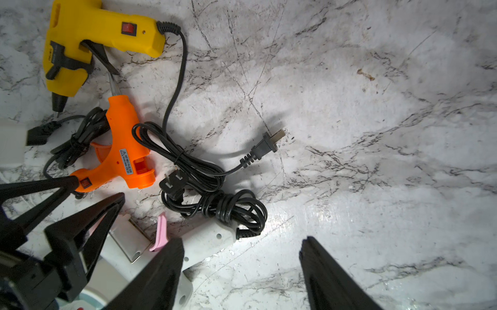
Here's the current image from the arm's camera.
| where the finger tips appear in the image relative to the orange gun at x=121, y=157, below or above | below |
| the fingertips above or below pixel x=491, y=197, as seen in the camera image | below |
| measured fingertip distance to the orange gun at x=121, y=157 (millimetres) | 175 |
